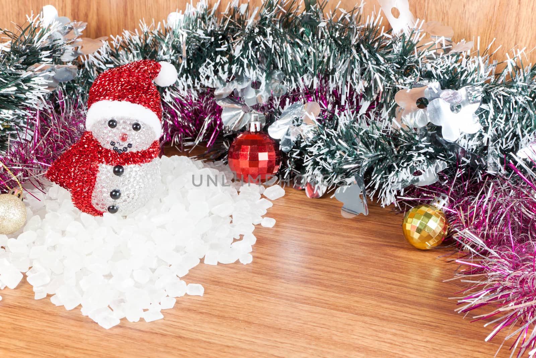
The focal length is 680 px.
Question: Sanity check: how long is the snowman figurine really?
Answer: About 95 mm

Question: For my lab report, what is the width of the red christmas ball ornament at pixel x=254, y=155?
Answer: About 37 mm

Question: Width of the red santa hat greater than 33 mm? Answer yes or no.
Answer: Yes

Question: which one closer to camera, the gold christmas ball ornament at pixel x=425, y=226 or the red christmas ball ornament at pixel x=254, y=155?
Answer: The gold christmas ball ornament

